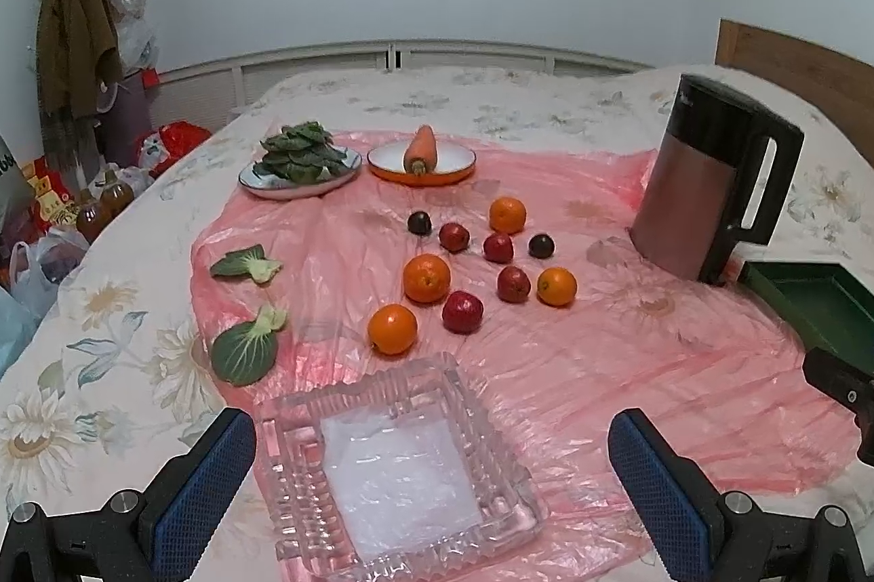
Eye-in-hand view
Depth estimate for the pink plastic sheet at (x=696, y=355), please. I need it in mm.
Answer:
314 millimeters
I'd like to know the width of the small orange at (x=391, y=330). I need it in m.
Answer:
0.039 meters
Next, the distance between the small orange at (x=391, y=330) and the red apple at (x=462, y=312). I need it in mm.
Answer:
62 millimeters
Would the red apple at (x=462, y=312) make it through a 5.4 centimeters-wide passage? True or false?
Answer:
True
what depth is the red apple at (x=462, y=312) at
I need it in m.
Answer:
0.346 meters
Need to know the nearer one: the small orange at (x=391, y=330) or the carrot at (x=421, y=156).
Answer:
The small orange
